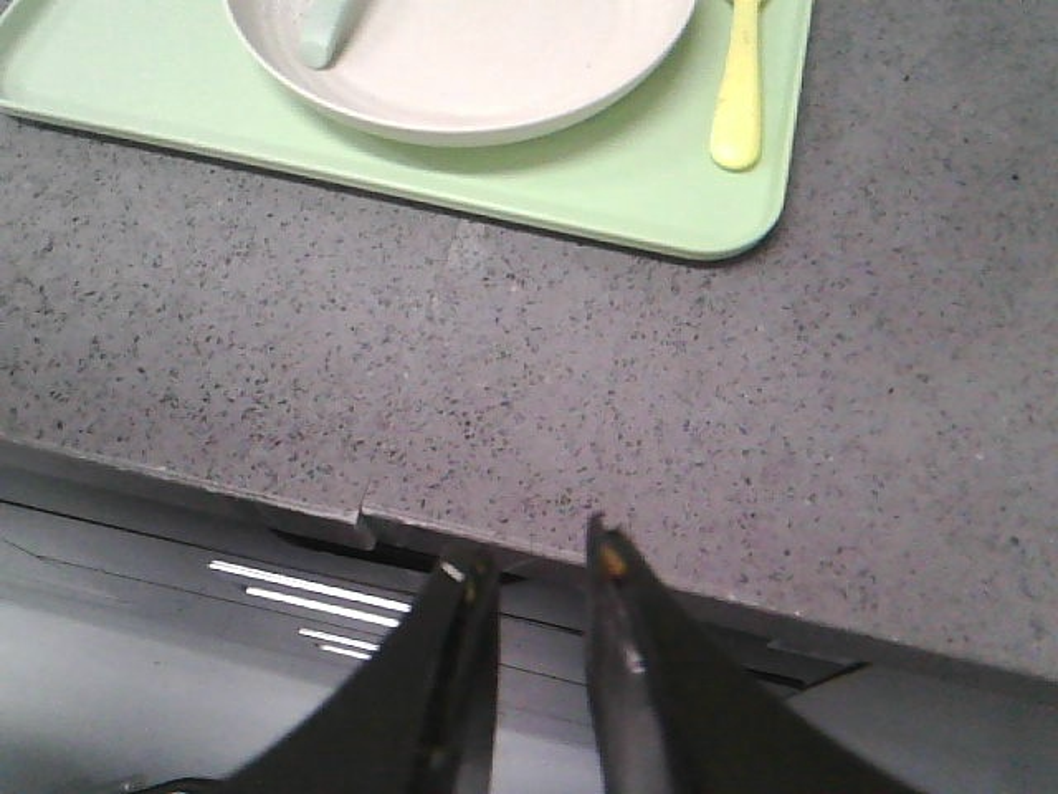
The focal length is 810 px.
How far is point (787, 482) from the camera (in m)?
0.30
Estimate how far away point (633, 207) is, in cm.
35.2
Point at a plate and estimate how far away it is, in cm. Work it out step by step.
Position in the image: (435, 73)
Endpoints: (270, 72), (648, 72)
Span in pixels = 648 - 270 = 378 px
Physical span ≈ 16.3 cm
Depth = focal length * physical span / span in pixels = 810 * 16.3 / 378 = 34.9 cm
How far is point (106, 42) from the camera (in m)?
0.39
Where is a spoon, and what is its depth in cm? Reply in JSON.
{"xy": [736, 119], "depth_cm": 37.2}
